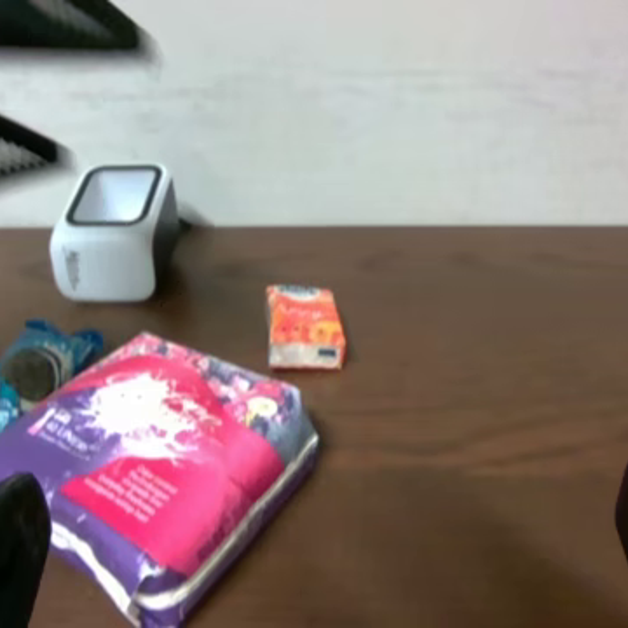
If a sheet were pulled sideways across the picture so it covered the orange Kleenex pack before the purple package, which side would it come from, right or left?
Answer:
Right.
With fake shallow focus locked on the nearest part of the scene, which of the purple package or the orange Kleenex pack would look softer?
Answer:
The orange Kleenex pack.
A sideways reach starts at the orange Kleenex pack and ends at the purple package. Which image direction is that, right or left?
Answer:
Left.
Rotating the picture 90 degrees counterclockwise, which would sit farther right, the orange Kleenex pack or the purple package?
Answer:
The purple package.
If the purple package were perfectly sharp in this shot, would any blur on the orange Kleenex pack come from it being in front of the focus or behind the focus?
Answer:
Behind the focus.
